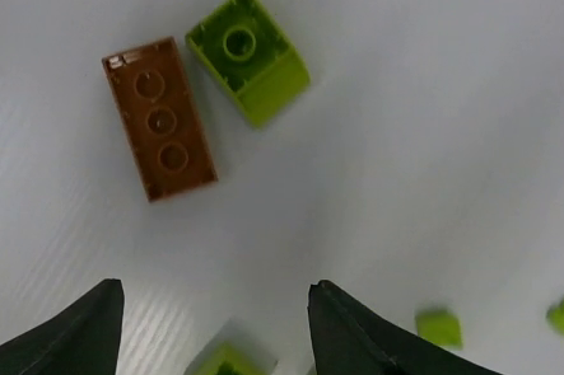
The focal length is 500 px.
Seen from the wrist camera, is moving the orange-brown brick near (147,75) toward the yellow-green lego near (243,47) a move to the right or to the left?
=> right
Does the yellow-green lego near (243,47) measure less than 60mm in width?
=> yes
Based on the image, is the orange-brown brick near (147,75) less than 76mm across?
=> yes
